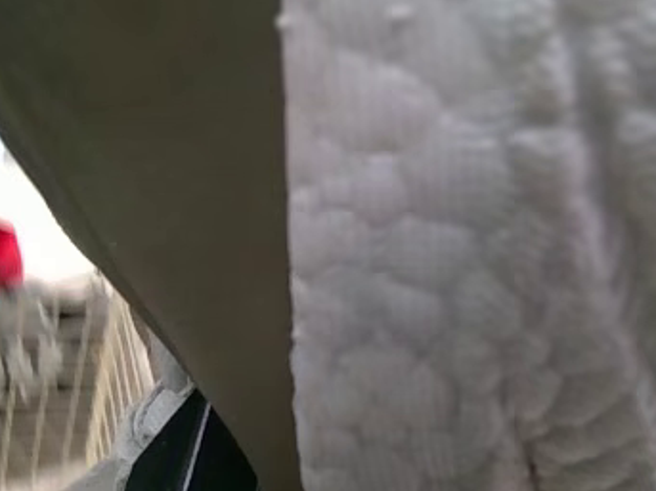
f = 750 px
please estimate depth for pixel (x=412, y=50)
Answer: Somewhere near 0.062 m.
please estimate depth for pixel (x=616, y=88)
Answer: Somewhere near 0.059 m.
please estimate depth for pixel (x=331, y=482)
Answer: Somewhere near 0.059 m.
